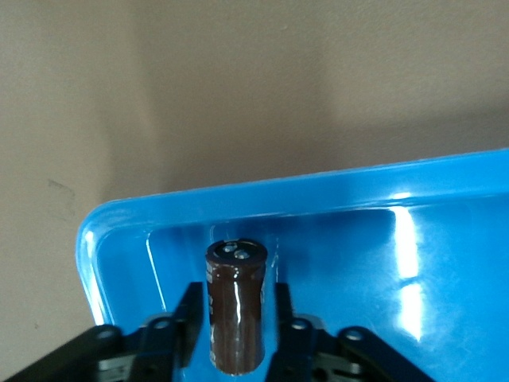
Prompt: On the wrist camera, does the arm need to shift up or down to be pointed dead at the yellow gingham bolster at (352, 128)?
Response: no yellow gingham bolster visible

